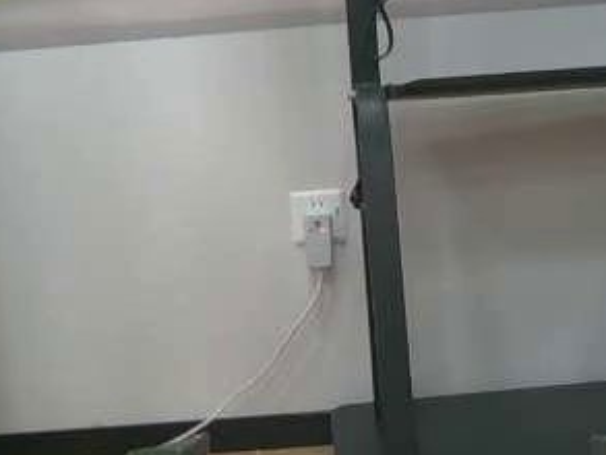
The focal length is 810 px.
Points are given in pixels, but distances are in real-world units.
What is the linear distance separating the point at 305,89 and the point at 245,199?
0.658ft

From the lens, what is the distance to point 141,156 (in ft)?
4.359

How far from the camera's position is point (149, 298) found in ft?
4.467

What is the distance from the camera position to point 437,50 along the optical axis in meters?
1.283

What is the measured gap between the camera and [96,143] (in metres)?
1.330

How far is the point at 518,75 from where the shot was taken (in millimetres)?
978

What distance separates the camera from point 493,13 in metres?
1.268

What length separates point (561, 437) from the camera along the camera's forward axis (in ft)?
3.631

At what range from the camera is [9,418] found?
1405 millimetres

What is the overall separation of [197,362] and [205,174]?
317mm

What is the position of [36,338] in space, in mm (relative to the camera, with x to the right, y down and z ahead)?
(-444, 187, 1382)

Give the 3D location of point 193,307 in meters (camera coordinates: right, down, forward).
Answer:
(-0.180, 0.134, 1.360)

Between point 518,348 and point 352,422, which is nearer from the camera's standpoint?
point 352,422

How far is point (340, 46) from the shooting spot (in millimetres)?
1287

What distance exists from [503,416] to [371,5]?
63.6 centimetres

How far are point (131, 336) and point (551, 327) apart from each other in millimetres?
705

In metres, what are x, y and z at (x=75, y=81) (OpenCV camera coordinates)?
(-0.356, -0.228, 1.317)

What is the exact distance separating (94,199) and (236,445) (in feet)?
1.559

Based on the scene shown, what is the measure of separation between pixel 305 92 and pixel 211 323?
0.411 meters

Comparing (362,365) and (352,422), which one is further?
(362,365)
